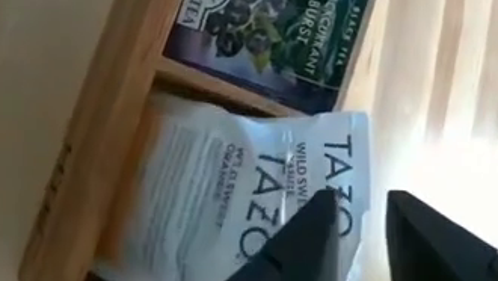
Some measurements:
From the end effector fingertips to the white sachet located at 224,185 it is 2.3in.
